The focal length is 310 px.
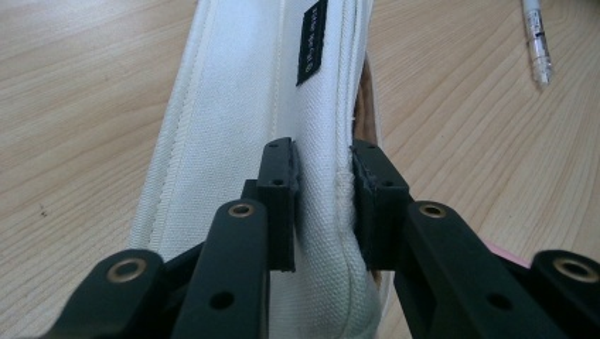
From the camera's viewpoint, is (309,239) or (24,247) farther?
(24,247)

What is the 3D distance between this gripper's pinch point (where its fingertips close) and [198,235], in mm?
64

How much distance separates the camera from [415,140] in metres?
0.195

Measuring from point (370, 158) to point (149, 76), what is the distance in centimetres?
14.6

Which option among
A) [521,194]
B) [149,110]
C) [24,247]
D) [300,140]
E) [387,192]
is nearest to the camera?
[387,192]

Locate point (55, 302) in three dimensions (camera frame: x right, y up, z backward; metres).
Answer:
(-0.098, -0.053, -0.122)

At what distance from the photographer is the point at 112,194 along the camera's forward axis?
14.4cm

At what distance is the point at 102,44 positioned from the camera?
18.1 cm

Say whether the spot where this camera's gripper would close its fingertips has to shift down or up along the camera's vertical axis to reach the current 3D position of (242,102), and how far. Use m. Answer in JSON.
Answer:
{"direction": "up", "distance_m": 0.040}

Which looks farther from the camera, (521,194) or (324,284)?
(521,194)

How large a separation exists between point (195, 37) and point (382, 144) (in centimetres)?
13.3

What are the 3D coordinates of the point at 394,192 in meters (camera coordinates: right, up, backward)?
(0.024, -0.006, -0.078)

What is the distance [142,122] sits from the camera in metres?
0.164

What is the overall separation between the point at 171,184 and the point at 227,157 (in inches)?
1.16

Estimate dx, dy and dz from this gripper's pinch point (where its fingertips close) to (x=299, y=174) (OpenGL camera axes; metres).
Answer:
(-0.010, 0.000, 0.012)

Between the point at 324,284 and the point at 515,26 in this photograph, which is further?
the point at 515,26

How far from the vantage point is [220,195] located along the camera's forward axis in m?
0.146

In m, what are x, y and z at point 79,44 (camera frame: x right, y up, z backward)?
(-0.129, 0.073, -0.178)

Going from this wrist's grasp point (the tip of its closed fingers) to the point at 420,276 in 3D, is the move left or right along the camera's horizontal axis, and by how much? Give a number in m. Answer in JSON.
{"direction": "right", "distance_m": 0.017}

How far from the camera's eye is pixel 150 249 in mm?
129

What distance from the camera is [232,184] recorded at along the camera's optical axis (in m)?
0.151

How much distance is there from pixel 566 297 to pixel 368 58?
0.632ft

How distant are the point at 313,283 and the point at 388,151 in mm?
119

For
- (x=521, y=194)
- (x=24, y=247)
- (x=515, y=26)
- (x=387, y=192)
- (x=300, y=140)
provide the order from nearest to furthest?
1. (x=387, y=192)
2. (x=300, y=140)
3. (x=24, y=247)
4. (x=521, y=194)
5. (x=515, y=26)

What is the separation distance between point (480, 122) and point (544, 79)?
8.0 centimetres

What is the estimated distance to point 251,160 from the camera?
15.9cm

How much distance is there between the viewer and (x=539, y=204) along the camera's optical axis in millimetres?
191
